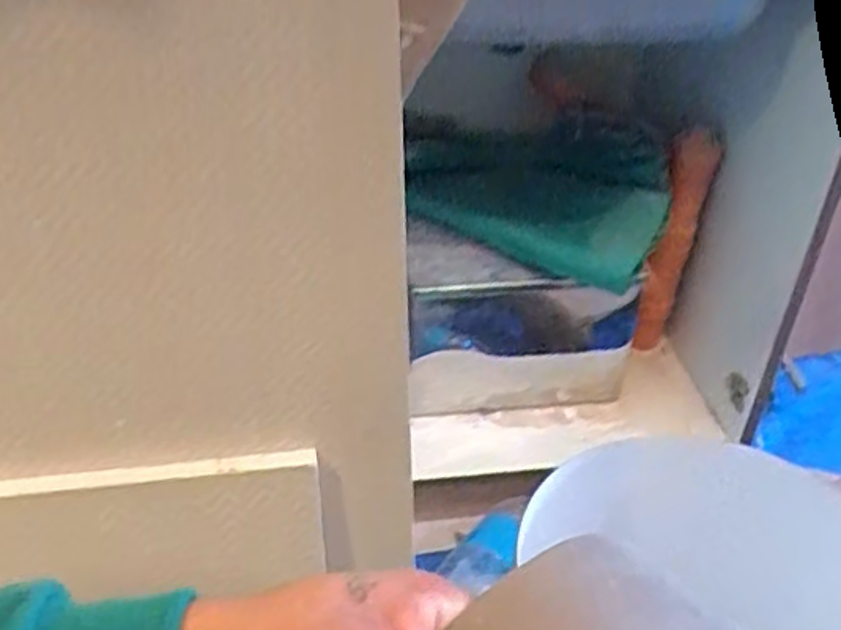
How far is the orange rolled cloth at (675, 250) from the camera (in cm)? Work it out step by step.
Edges: (705, 128), (631, 348)
True size ≈ 34.8 cm
Apparent size = sqrt((705 - 631)^2 + (348 - 128)^2) = 232 px
Focal length ≈ 900 px
Depth = focal length * true size / apparent size = 900 * 34.8 / 232 = 135.0 cm
